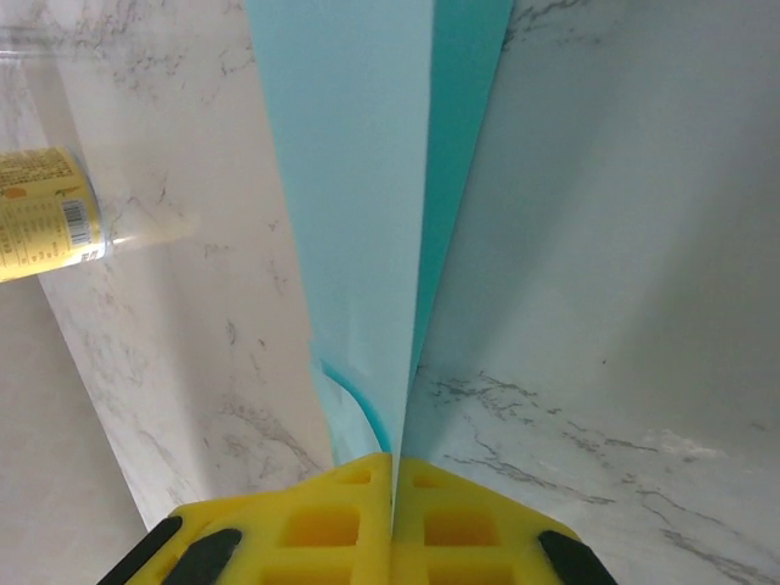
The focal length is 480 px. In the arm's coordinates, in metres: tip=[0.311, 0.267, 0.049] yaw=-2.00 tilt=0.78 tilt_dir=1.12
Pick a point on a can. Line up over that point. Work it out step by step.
Can: pixel (42, 213)
Spot straight below the gripper: (498, 402)
Offset right in the picture ~ -0.284 m
Offset up in the picture ~ 0.004 m
Picture right, in the arm's axes = (cos(yaw), sin(yaw)) = (cos(-2.00), sin(-2.00)) = (-0.416, -0.909)
Picture up, in the arm's axes = (-sin(yaw), cos(yaw)) = (0.909, -0.416)
Move = offset right * picture right + offset up * picture up = -0.284 * (-0.416, -0.909) + 0.004 * (0.909, -0.416) = (0.122, 0.256) m
New position = tip + move = (0.311, 0.267) + (0.122, 0.256) = (0.433, 0.523) m
Distance to move = sqrt(0.122**2 + 0.256**2) = 0.284 m
Lined up before moving (within 0.02 m)? 0.284 >= 0.02, so no
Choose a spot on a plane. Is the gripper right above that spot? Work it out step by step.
Plane: pixel (354, 183)
Spot straight below the gripper: (498, 402)
Offset right in the picture ~ -0.046 m
Offset up in the picture ~ 0.047 m
Picture right, in the arm's axes = (cos(yaw), sin(yaw)) = (cos(-2.00), sin(-2.00)) = (-0.416, -0.909)
Picture up, in the arm's axes = (-sin(yaw), cos(yaw)) = (0.909, -0.416)
Move = offset right * picture right + offset up * picture up = -0.046 * (-0.416, -0.909) + 0.047 * (0.909, -0.416) = (0.062, 0.022) m
New position = tip + move = (0.311, 0.267) + (0.062, 0.022) = (0.373, 0.289) m
Distance to move = sqrt(0.062**2 + 0.022**2) = 0.066 m
Lined up (within 0.02 m)? 0.066 >= 0.02, so no
